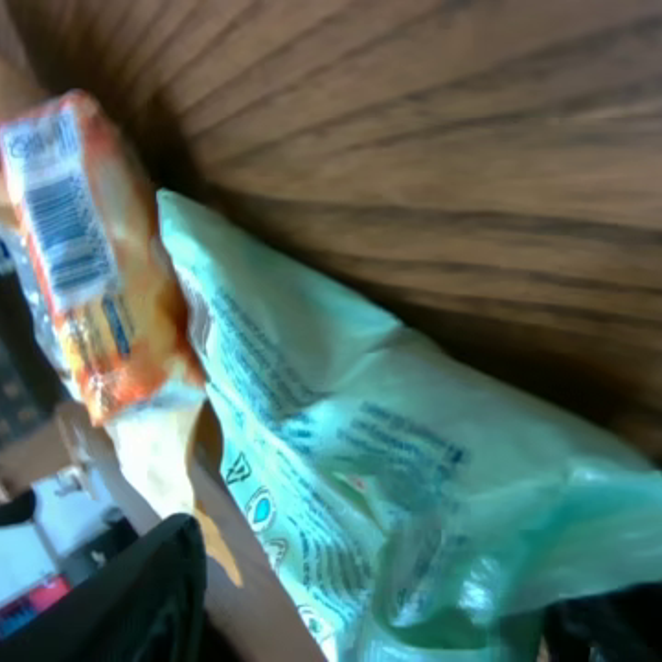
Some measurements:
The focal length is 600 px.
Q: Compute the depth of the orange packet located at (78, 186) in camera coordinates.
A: 0.132 m.
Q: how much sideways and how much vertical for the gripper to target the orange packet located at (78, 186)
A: Left: 0.067 m, up: 0.045 m.
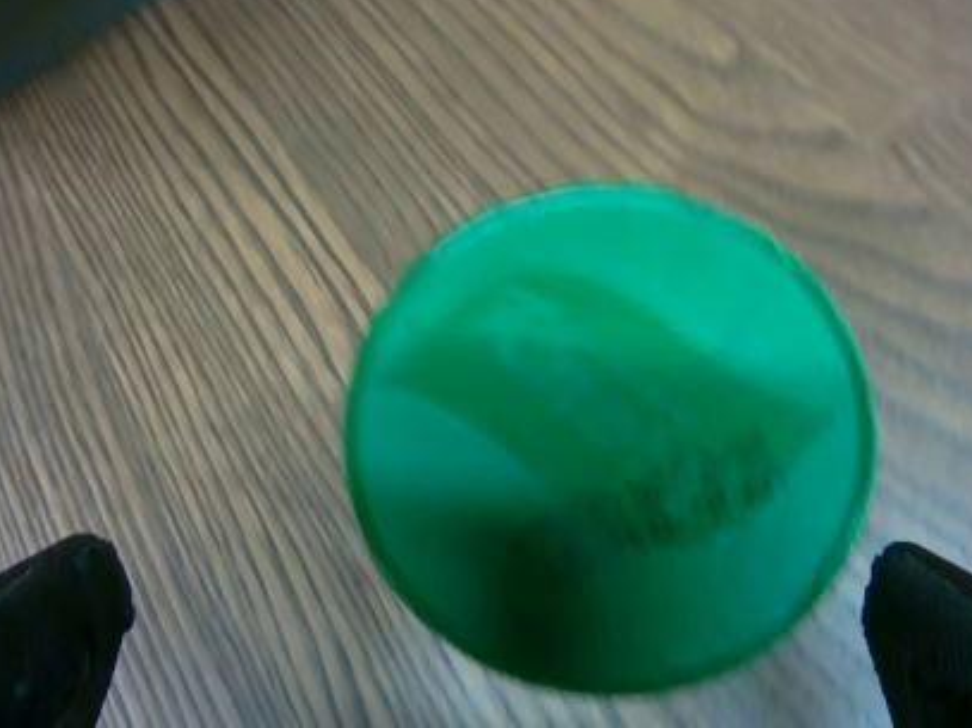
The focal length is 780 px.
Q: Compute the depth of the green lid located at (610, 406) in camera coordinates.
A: 0.097 m.
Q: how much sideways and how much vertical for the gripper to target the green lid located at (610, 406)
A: Right: 0.014 m, up: 0.018 m.
